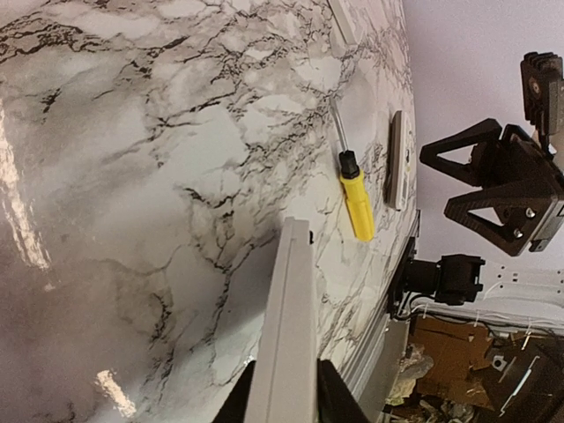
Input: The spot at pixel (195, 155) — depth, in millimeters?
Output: 109 mm
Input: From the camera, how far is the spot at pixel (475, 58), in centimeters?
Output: 47 cm
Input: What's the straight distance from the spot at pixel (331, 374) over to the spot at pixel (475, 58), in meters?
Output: 0.66 m
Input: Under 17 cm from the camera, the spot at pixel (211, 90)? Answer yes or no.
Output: yes
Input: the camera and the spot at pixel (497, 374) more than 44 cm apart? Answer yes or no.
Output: yes
